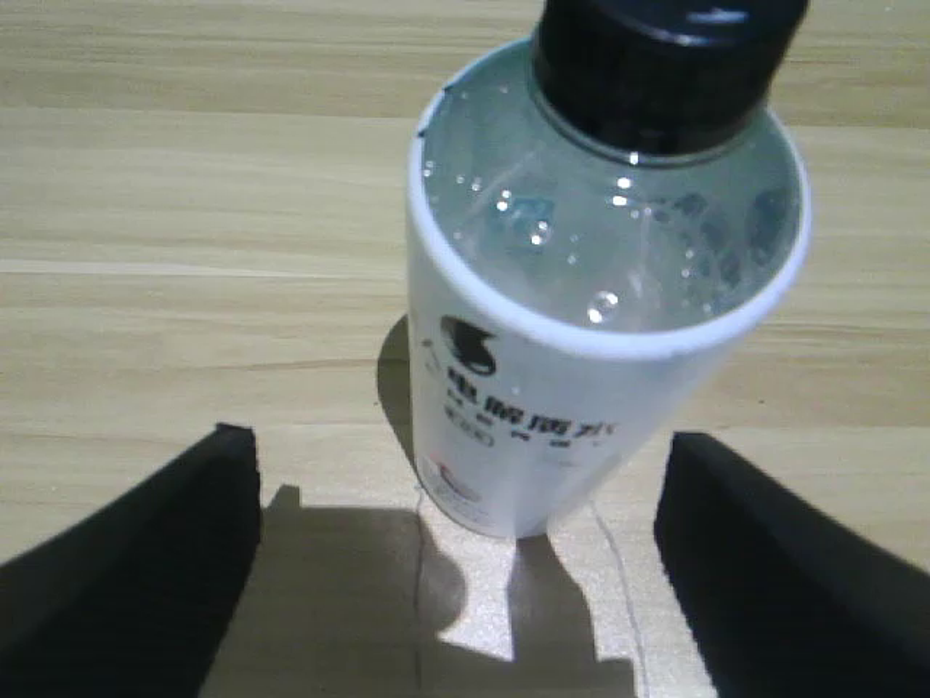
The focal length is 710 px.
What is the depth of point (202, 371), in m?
0.258
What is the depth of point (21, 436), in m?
0.244
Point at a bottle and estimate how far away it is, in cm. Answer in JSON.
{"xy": [608, 195], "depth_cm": 9.7}
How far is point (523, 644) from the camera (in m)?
0.221
